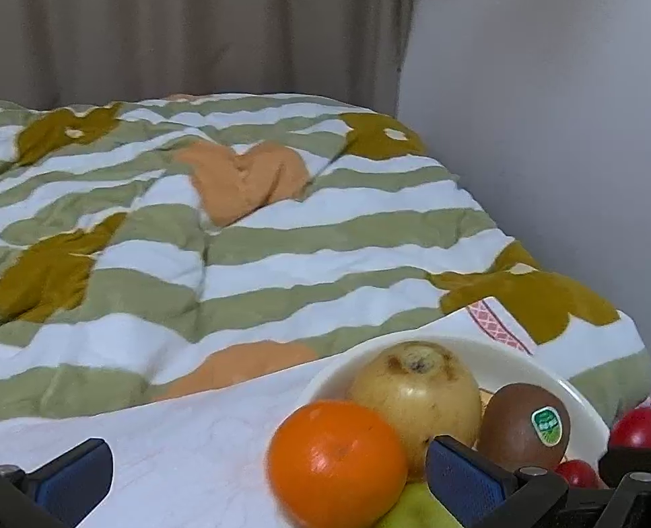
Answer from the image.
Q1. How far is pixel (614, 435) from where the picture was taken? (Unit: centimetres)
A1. About 18.1 cm.

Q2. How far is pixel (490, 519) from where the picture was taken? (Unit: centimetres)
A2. About 7.8 cm.

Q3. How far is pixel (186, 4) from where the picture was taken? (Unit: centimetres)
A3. About 107.4 cm.

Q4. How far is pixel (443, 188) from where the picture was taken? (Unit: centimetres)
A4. About 85.8 cm.

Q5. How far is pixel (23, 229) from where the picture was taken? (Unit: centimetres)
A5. About 65.5 cm.

